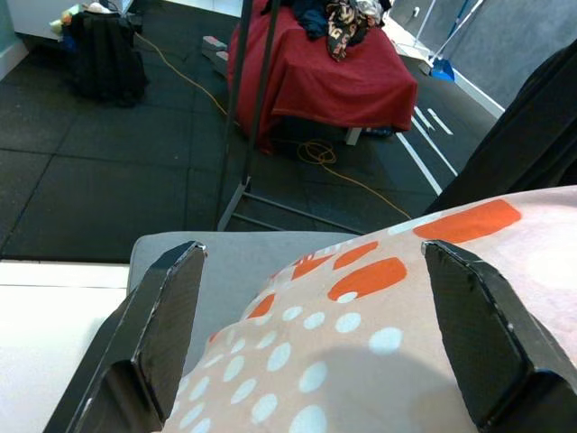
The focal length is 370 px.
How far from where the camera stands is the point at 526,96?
647mm

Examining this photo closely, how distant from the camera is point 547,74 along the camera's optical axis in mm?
615

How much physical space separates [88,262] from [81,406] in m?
1.11

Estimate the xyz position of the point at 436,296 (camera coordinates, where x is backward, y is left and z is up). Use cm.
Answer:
(-10.6, -4.2, -2.3)

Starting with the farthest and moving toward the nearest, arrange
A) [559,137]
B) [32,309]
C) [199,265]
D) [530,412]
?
[32,309] > [559,137] > [199,265] > [530,412]

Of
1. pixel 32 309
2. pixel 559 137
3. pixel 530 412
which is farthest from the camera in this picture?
pixel 32 309

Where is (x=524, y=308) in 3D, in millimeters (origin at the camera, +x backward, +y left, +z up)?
(-78, -49, -19)

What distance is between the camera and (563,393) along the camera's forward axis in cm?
6.5

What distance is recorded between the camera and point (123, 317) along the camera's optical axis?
0.247 feet

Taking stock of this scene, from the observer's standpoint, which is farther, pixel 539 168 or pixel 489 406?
pixel 539 168

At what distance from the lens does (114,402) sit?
67mm

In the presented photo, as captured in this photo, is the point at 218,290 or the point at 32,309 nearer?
the point at 218,290

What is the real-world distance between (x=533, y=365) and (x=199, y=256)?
85mm

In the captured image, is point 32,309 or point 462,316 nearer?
point 462,316

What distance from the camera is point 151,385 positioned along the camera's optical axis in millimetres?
73

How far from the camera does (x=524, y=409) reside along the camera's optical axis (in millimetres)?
70

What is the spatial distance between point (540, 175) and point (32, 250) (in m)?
1.21

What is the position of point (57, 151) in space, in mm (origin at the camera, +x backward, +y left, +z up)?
(-1300, 819, 227)

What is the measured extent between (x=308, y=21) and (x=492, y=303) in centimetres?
148.6

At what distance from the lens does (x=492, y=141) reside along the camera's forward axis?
0.69m

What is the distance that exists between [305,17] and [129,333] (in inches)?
59.62

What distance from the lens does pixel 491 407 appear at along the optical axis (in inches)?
2.98

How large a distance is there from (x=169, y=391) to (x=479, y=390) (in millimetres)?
68
